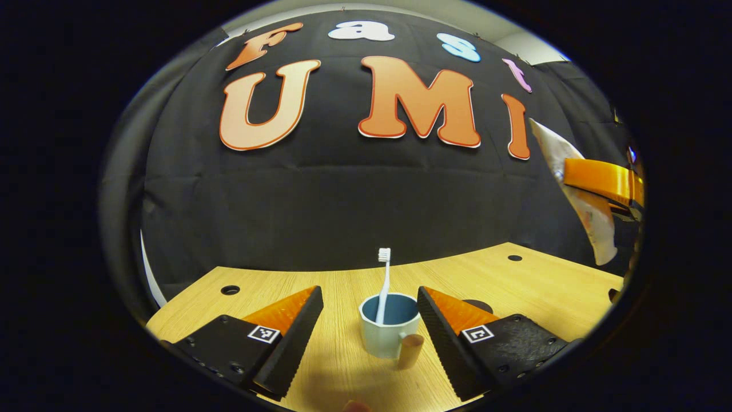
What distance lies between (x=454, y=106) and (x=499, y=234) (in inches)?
21.86

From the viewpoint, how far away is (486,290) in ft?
1.097

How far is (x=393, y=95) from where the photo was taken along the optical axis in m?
0.389

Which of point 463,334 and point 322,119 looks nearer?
point 463,334

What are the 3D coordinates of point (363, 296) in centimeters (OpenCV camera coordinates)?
(-0.4, 22.7, 37.9)

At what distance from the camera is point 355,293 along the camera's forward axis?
392 mm

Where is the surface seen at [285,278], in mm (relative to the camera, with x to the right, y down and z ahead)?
(-226, 222, 448)

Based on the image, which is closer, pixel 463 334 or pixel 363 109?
pixel 463 334

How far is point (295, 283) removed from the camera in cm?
42.9

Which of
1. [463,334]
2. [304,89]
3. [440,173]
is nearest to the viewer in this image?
[463,334]

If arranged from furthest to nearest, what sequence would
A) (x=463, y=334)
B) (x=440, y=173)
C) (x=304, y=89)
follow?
(x=440, y=173) → (x=304, y=89) → (x=463, y=334)

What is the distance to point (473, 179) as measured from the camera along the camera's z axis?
50.6 centimetres

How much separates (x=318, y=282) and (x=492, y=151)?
71.4 centimetres

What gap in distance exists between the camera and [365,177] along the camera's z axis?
17.44 inches

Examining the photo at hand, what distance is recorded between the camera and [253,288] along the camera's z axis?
37.5 centimetres

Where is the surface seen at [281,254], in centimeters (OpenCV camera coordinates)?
(-23.9, 14.8, 46.6)

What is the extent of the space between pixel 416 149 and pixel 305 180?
298 millimetres

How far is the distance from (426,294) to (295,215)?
15.50 inches

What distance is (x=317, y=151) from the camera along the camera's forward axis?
408 mm

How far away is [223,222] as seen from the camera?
41.6cm

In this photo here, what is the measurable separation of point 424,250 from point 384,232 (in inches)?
6.11

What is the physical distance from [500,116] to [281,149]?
74.1 cm
